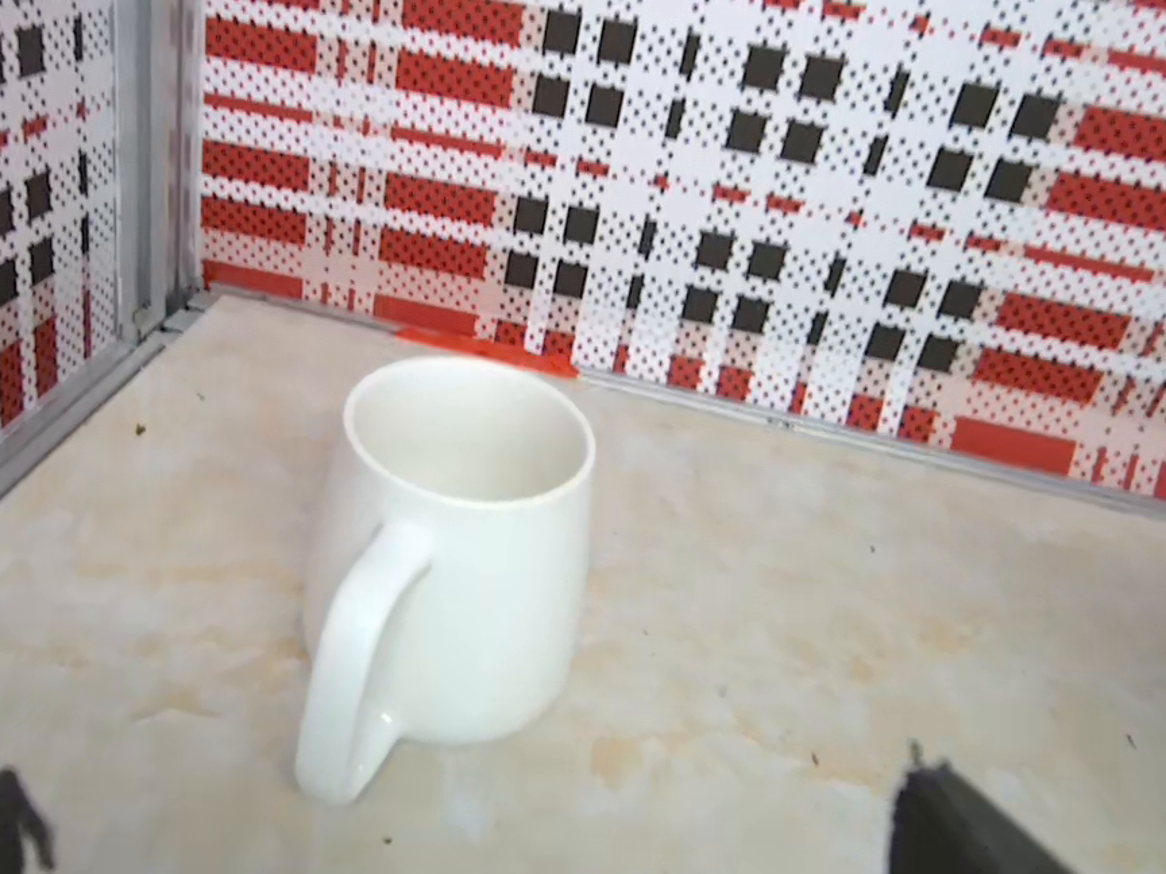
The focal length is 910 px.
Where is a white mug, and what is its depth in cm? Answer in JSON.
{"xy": [452, 548], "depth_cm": 25.1}
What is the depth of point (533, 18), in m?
0.498
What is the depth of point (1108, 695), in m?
0.350
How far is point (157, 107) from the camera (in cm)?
51.4
